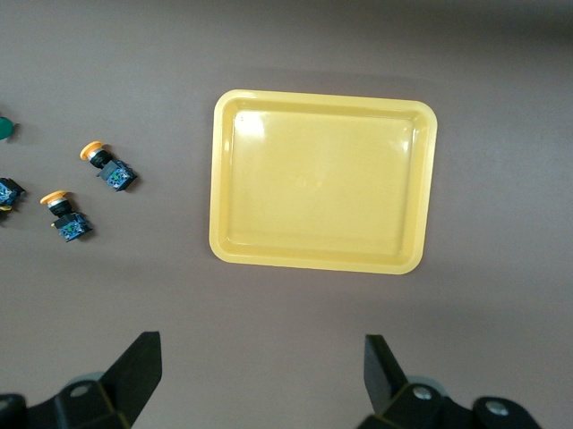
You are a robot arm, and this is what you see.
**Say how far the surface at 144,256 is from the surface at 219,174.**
19.5 cm

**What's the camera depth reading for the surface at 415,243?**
54.6 cm

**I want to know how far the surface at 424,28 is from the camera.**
52.2 cm

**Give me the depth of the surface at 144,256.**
58.2 cm

